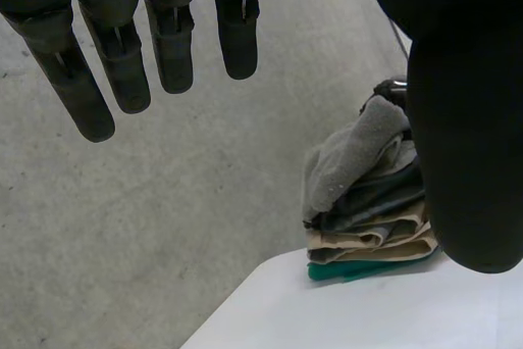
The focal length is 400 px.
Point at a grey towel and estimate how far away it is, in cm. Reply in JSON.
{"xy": [352, 150], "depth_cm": 53.5}
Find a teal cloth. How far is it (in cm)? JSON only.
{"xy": [354, 270], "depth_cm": 63.9}
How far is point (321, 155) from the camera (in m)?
0.606
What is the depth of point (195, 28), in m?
1.056
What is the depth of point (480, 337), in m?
0.384
